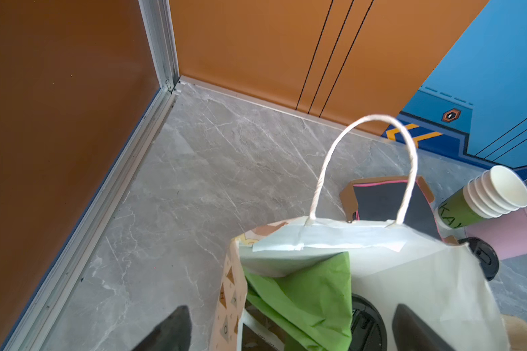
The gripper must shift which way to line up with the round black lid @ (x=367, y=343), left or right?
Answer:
Right.
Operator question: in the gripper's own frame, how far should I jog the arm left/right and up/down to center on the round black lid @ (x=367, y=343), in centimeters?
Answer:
The gripper should go 8.3 centimeters to the right and 17.1 centimeters down.
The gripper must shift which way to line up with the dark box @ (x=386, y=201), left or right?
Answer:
Right.
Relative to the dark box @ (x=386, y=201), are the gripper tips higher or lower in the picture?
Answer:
The gripper tips are lower in the picture.
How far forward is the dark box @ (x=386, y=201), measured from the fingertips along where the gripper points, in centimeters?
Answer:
About 36.4 centimeters.
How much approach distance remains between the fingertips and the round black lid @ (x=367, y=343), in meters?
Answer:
I'd say 0.091 meters.
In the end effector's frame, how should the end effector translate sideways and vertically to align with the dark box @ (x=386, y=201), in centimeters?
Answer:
Aligning the claw with the dark box @ (x=386, y=201) in the gripper's frame takes 20.3 centimeters to the right and 15.3 centimeters down.
